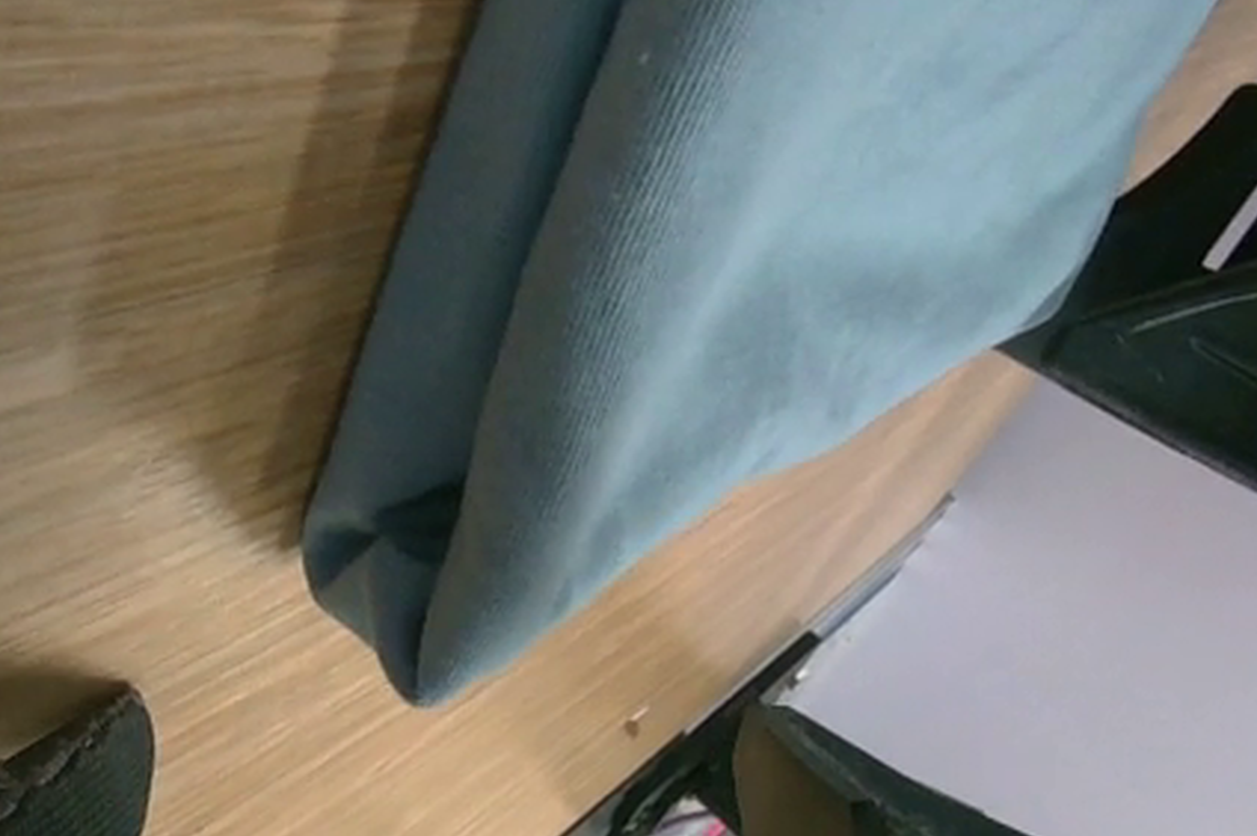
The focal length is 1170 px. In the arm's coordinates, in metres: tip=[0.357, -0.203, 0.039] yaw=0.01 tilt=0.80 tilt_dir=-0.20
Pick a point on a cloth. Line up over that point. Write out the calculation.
Cloth: pixel (784, 140)
Spot straight below the gripper: (302, 574)
Error right in the picture ≈ 0.043 m
Error up in the picture ≈ 0.065 m
Picture right, in the arm's axes = (cos(yaw), sin(yaw)) = (cos(0.01), sin(0.01)) = (1.000, 0.010)
Picture up, in the arm's axes = (-sin(yaw), cos(yaw)) = (-0.010, 1.000)
Move = error right × picture right + error up × picture up = 0.043 × (1.000, 0.010) + 0.065 × (-0.010, 1.000) = (0.042, 0.065) m
Target = tip + move = (0.357, -0.203) + (0.042, 0.065) = (0.399, -0.138) m
Distance to move = √(0.042² + 0.065²) = 0.077 m
Lined up before moving (within 0.02 m)? 0.077 ≥ 0.02, so no
